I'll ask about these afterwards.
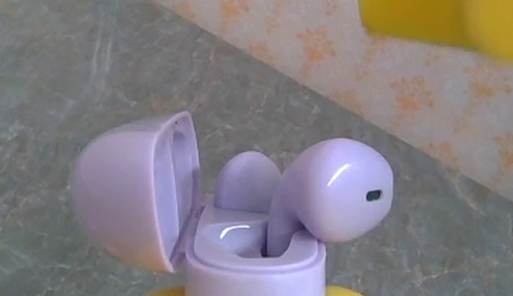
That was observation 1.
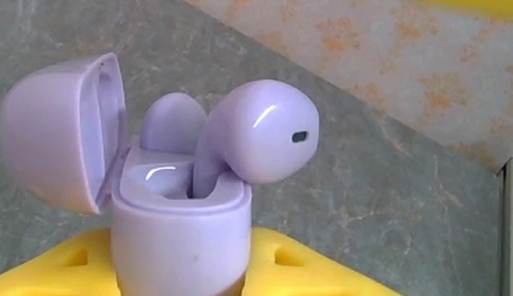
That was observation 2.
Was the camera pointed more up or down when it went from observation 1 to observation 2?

Down

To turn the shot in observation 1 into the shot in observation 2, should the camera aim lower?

Yes

